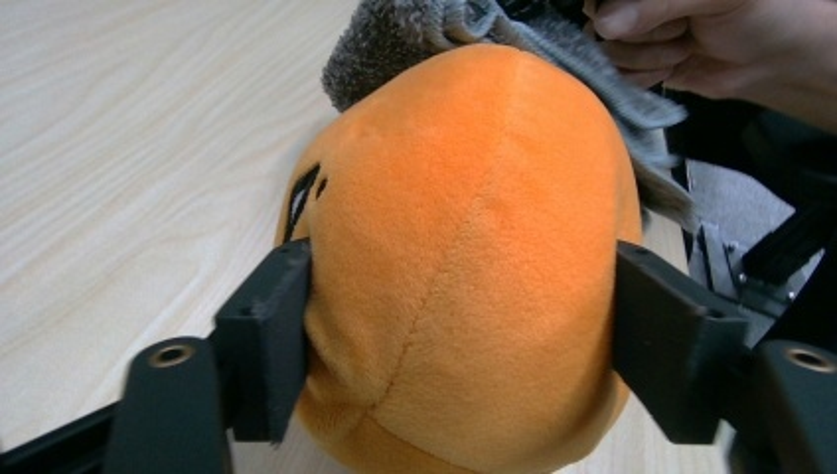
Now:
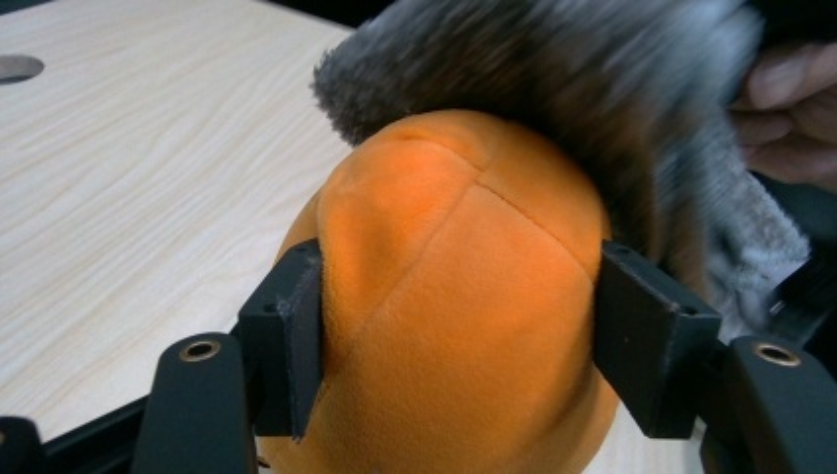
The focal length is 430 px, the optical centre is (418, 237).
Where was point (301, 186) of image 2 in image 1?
[265, 140]
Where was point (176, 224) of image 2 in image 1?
[116, 181]
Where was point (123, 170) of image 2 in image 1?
[47, 123]
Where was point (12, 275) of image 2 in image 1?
out of view
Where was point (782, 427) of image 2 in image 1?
on the gripper
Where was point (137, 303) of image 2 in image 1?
[65, 270]
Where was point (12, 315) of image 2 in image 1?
out of view
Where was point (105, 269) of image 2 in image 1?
[23, 233]
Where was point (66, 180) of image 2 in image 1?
out of view
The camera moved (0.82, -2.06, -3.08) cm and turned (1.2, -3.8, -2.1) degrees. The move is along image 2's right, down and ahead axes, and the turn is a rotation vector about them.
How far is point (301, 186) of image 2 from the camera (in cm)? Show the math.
Same point in image 1: (265, 140)
Lens distortion: small
Without the rotation = (265, 140) rotated by (-1.2, 3.8, 2.1) degrees = (300, 146)
Parallax in y = 146 − 186 = -40 px
Pixels from centre = 146 − 237 = -91 px
Depth = (focal length × move down − pixels from centre × move ahead) / parallax = (430 × (-2.06) − (-91) × (-3.08)) / (-40) = (-885.8 − 280.28) / (-40) = -1166.08 / (-40) = 29.2 cm
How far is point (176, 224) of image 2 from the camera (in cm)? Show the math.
Same point in image 1: (116, 181)
Lens distortion: small
Without the rotation = (116, 181) rotated by (-1.2, 3.8, 2.1) degrees = (159, 182)
Parallax in y = 182 − 224 = -42 px
Pixels from centre = 182 − 237 = -55 px
Depth = (focal length × move down − pixels from centre × move ahead) / parallax = (430 × (-2.06) − (-55) × (-3.08)) / (-42) = (-885.8 − 169.4) / (-42) = -1055.2 / (-42) = 25.1 cm
